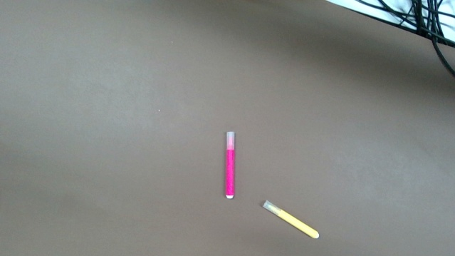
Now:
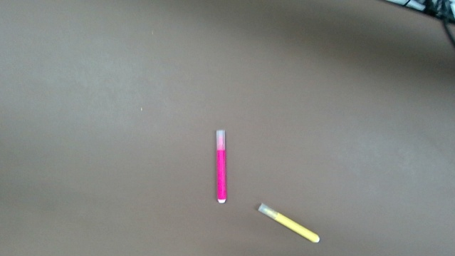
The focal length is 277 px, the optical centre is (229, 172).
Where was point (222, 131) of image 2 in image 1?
[232, 133]
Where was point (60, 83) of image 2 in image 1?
[86, 85]
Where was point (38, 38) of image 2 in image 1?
[69, 44]
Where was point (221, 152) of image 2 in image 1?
[230, 151]
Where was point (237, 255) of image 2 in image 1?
[242, 248]
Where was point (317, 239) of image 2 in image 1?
[316, 236]
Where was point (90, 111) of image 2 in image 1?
[112, 111]
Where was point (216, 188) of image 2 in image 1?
[224, 185]
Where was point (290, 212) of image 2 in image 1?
[292, 209]
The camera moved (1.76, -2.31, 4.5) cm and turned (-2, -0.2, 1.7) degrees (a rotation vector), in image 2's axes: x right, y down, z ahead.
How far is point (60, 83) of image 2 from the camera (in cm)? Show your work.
Same point in image 1: (86, 85)
Lens distortion: small
Without the rotation = (86, 85) rotated by (2, 0.2, -1.7) degrees = (83, 79)
Shift in x = 83 - 60 = 23 px
Pixels from centre = 83 - 229 = -146 px
Depth = (focal length * move right - pixels from centre * move ahead) / shift = (277 * 1.76 - (-146) * 4.5) / 23 = (487.52 - (-657)) / 23 = 1144.52 / 23 = 49.8 cm
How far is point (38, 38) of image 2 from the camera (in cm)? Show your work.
Same point in image 1: (69, 44)
Lens distortion: small
Without the rotation = (69, 44) rotated by (2, 0.2, -1.7) degrees = (64, 37)
Shift in x = 64 - 38 = 26 px
Pixels from centre = 64 - 229 = -165 px
Depth = (focal length * move right - pixels from centre * move ahead) / shift = (277 * 1.76 - (-165) * 4.5) / 26 = (487.52 - (-742.5)) / 26 = 1230.02 / 26 = 47.3 cm
